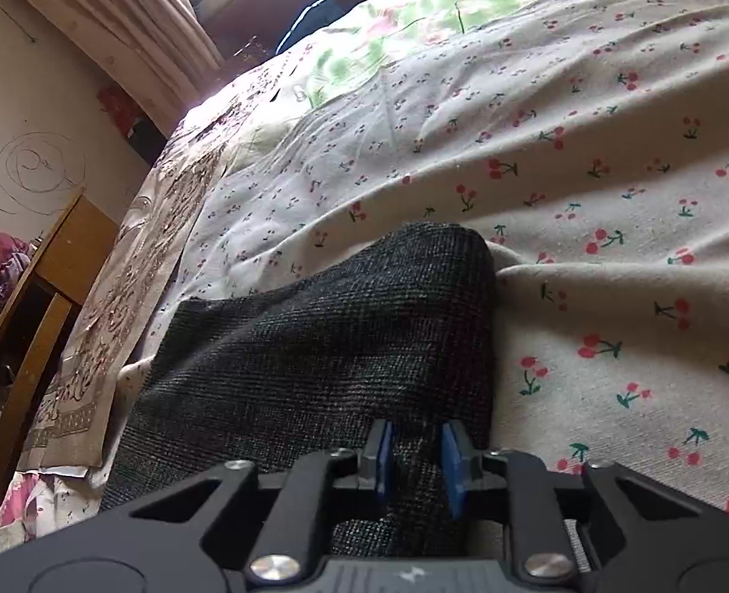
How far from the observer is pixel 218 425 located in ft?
0.738

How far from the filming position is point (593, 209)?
20.5 centimetres

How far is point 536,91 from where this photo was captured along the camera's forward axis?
282mm

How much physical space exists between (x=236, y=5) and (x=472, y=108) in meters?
2.065

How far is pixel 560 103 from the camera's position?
0.881 feet

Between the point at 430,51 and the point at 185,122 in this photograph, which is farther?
the point at 185,122

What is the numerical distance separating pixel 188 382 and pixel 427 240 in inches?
6.16

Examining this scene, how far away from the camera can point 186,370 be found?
0.260 meters

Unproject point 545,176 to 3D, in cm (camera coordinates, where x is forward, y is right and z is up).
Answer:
(23.8, 9.9, 6.8)

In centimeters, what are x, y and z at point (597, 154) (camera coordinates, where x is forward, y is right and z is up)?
(21.9, 12.3, 7.8)

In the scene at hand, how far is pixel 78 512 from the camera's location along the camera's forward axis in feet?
1.145

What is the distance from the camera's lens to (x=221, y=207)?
0.528 meters

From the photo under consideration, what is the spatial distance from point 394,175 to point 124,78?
88.08 inches

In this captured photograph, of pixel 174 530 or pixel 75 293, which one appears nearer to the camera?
pixel 174 530

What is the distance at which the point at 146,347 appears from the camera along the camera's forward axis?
17.21 inches

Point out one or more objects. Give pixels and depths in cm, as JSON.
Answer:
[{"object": "wall", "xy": [38, 165], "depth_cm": 171.9}, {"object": "wooden chair", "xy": [26, 302], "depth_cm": 115.9}, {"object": "dark fabric", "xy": [325, 352], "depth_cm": 21.1}]

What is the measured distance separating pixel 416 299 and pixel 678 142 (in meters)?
0.164

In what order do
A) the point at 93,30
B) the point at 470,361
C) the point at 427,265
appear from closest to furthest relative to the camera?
the point at 470,361 → the point at 427,265 → the point at 93,30
